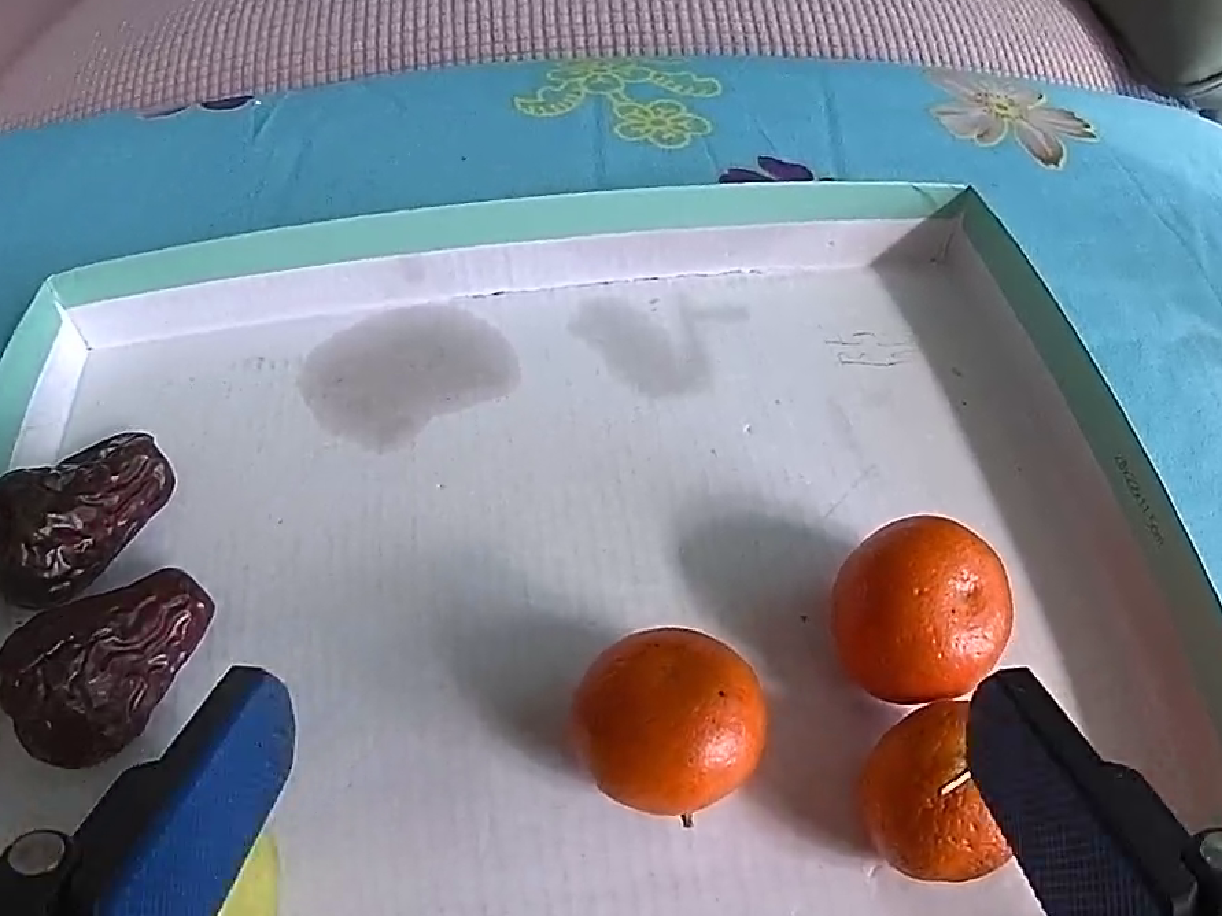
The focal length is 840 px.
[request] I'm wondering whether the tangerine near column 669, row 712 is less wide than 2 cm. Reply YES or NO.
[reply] NO
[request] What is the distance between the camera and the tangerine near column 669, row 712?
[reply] 13.7 cm
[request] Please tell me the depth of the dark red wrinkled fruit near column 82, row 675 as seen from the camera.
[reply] 13.7 cm
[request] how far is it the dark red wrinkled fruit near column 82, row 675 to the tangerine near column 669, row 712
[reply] 11.5 cm
